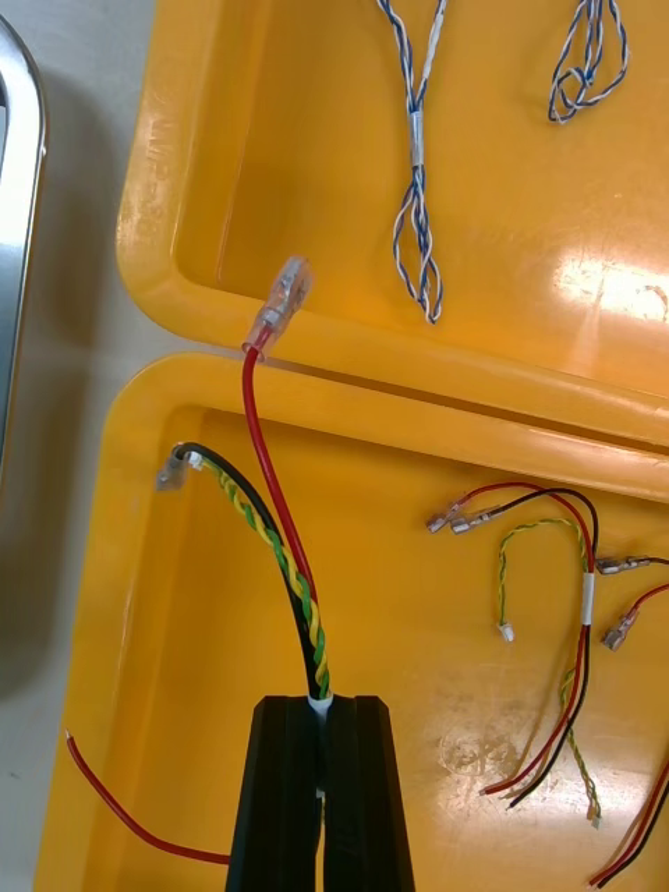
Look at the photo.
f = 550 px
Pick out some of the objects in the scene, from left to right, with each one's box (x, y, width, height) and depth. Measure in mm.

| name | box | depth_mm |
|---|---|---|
| yellow plastic tray | [36, 355, 633, 537] | 234 |
| yellow plastic tray | [117, 0, 552, 446] | 205 |
| blue white twisted cable | [376, 0, 71, 325] | 208 |
| blue white twisted cable | [548, 0, 82, 124] | 209 |

